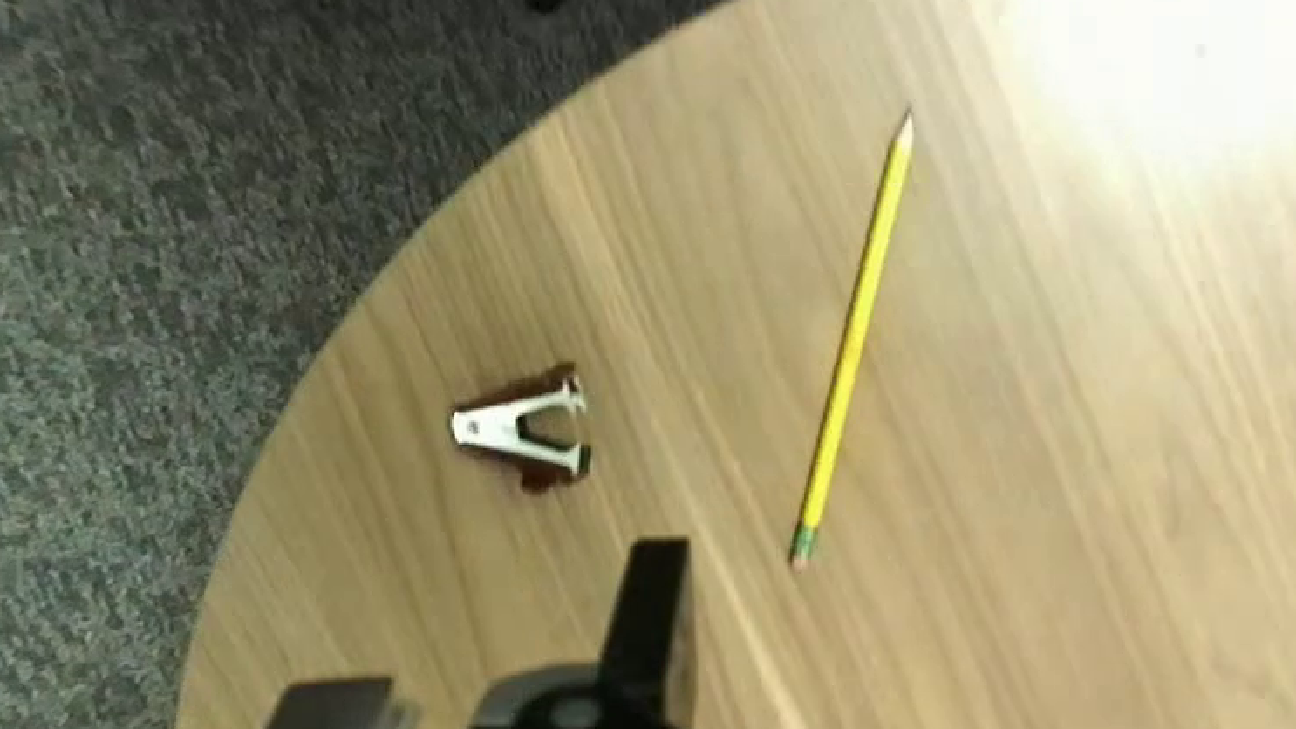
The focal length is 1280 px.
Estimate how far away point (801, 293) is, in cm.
50.1
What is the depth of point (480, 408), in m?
0.512
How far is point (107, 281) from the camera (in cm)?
124.8
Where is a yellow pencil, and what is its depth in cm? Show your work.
Position in the image: (899, 149)
Edges: (797, 567), (909, 113)
Apparent size = √((909 − 797)² + (567 − 113)²) = 468 px
True size ≈ 18.7 cm
Distance from the camera = focal length × true size / apparent size = 1280 × 18.7 / 468 = 51.1 cm
